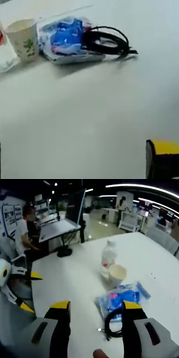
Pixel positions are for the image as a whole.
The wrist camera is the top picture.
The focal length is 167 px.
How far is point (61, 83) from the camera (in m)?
0.299
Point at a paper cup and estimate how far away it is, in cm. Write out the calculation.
Location: (24, 39)
Edge pixels: (12, 44), (36, 36)
Size in the image = √((36 - 12)² + (44 - 36)²) = 25 px
Physical size ≈ 5.4 cm
Depth = focal length × physical size / size in the image = 167 × 5.4 / 25 = 36.1 cm
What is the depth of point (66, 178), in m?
0.164
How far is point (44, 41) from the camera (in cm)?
42.1
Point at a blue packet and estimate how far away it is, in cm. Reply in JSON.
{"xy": [65, 37], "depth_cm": 38.8}
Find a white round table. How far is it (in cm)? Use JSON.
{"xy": [76, 111], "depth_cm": 24.5}
